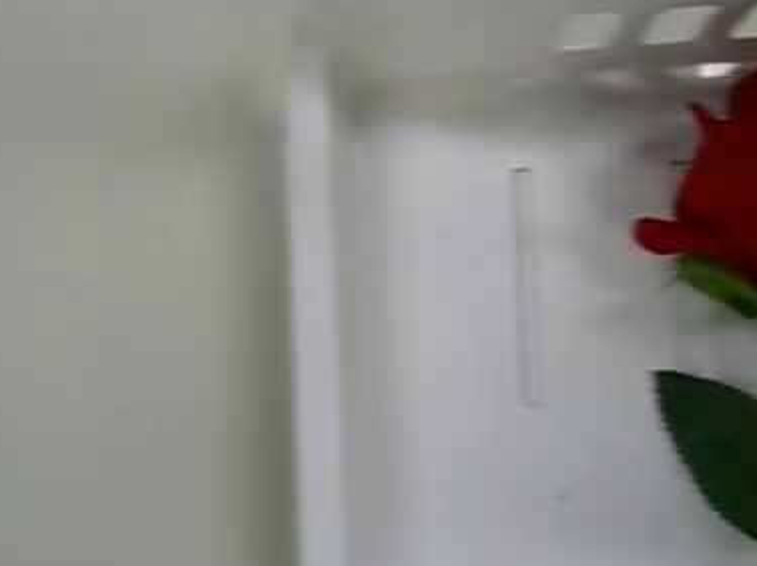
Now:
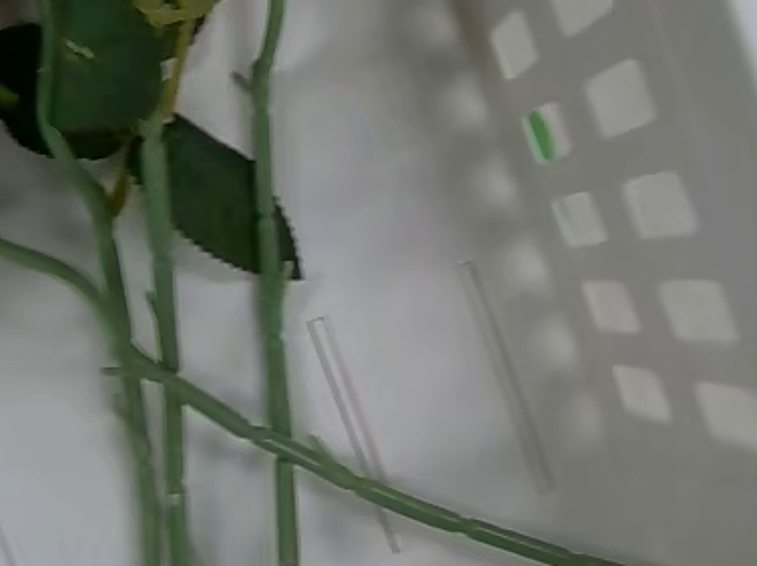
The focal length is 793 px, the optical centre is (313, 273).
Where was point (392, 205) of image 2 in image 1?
out of view
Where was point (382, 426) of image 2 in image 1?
out of view
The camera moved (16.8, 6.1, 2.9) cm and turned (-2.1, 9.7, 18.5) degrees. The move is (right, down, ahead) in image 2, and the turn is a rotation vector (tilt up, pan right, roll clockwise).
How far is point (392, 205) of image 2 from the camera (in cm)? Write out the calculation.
In image 1: out of view, so can't triangulate
Estimated depth ≈ 23.1 cm
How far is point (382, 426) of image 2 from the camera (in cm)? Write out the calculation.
In image 1: out of view, so can't triangulate
Estimated depth ≈ 23.2 cm
